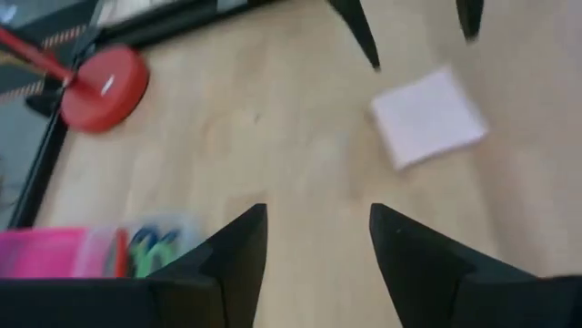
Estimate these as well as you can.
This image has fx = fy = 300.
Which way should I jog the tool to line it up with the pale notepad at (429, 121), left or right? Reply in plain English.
The lateral correction needed for the pale notepad at (429, 121) is to the right.
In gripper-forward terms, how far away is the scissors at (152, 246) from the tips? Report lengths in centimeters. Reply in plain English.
For the fingertips to be even with the scissors at (152, 246), the arm must advance 13.8 cm.
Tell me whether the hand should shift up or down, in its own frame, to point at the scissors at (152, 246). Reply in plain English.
In the gripper's own frame, the vertical direction toward the scissors at (152, 246) is down.
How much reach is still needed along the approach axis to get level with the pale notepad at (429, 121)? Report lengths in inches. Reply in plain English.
Only counting the approach direction, the pale notepad at (429, 121) is forward of the fingertip plane by 6.3 in.
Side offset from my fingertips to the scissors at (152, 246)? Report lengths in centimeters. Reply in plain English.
Measured sideways from the fingers, the position of the scissors at (152, 246) is 14.4 cm left.
